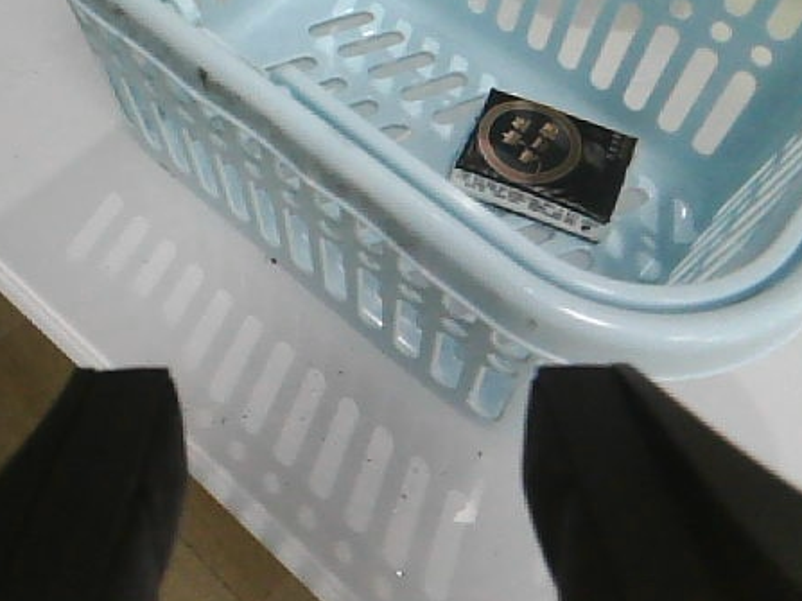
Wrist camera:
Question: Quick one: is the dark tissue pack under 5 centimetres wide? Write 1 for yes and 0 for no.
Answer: 0

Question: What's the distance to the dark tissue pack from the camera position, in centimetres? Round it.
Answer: 41 centimetres.

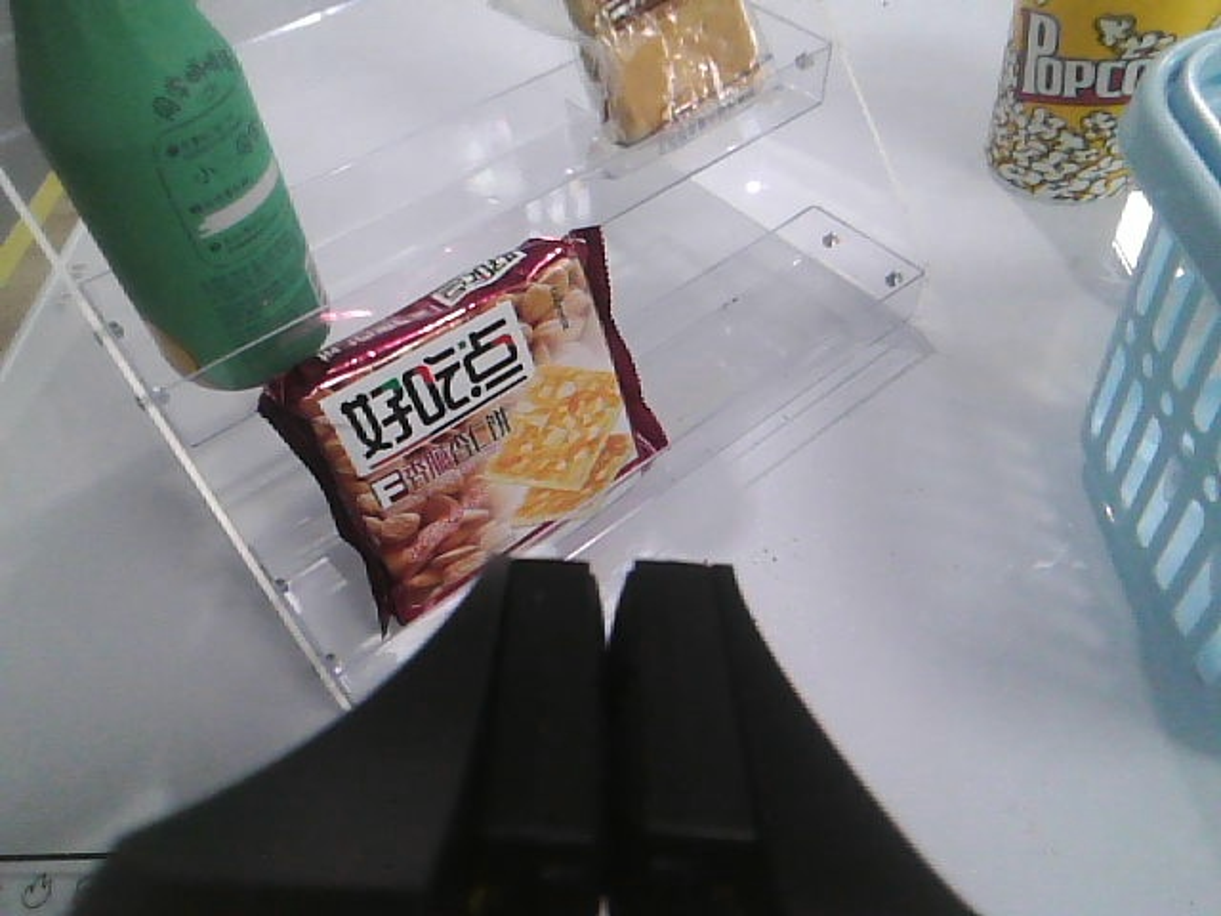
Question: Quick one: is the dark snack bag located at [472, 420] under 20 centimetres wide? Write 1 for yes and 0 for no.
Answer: 1

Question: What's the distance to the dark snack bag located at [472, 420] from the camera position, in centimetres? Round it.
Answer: 36 centimetres.

